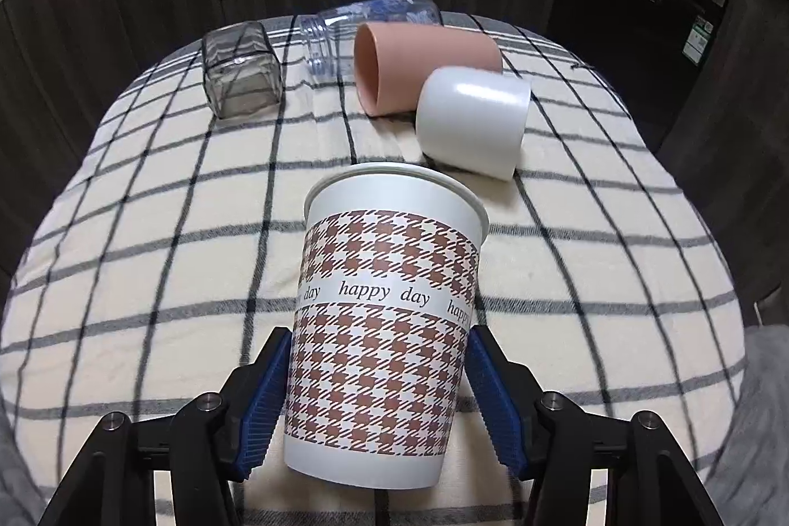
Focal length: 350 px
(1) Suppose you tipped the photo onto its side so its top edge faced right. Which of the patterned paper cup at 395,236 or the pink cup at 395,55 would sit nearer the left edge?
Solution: the patterned paper cup
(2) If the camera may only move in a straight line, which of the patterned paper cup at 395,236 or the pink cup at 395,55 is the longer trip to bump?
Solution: the pink cup
